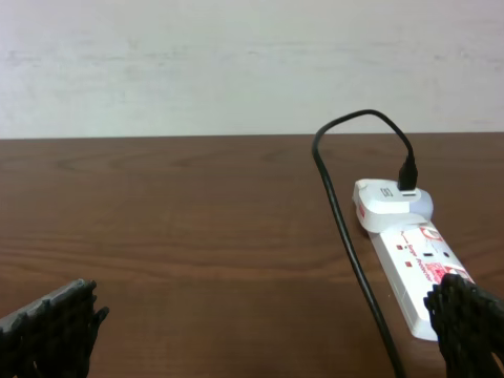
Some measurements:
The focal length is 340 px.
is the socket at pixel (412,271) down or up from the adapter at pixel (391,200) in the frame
Down
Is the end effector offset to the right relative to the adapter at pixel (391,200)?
No
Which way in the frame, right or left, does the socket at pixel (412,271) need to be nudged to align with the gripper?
Left
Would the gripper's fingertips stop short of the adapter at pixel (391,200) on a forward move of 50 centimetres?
No
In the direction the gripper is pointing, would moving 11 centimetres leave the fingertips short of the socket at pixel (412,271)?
Yes
